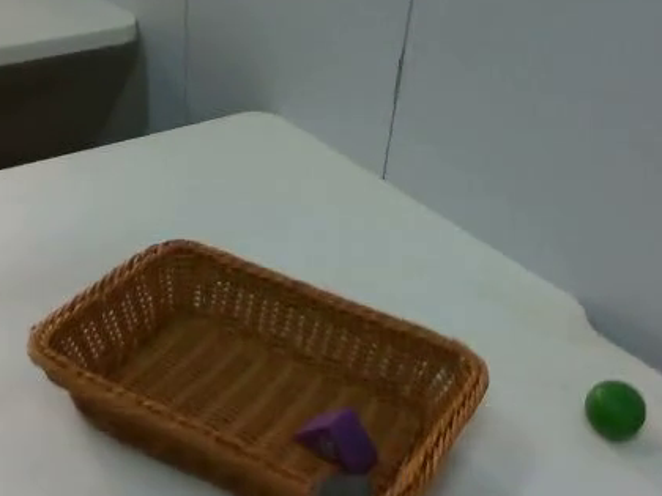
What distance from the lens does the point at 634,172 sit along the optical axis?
2.734 feet

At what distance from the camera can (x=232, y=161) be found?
3.538 feet

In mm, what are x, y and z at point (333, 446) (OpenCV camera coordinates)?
(2, 137, 658)

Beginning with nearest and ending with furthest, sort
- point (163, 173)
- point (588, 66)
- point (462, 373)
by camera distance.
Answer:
point (462, 373) < point (588, 66) < point (163, 173)

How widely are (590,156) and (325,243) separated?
0.26 m

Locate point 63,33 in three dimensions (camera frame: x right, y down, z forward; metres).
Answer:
(-0.368, -0.295, 1.330)

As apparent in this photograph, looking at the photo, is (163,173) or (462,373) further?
(163,173)

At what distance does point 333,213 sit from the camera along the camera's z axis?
100.3 cm

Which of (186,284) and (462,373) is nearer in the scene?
(462,373)

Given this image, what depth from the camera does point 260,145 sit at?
1123mm

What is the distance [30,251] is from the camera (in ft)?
2.86

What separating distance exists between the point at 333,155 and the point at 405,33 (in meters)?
0.18

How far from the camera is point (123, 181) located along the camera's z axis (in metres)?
1.01

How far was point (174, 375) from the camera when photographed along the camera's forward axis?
738mm

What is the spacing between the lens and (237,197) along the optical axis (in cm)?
100.5

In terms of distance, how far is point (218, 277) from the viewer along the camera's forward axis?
2.576ft

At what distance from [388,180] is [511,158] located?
179mm

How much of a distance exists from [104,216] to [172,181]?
0.10 meters

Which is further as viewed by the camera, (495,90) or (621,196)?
(495,90)

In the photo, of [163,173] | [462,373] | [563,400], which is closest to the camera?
[462,373]

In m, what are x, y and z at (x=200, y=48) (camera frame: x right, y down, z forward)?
(-0.175, -0.270, 1.301)

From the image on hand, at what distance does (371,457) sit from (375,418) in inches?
1.94

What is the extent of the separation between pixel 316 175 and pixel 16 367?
44.3 centimetres
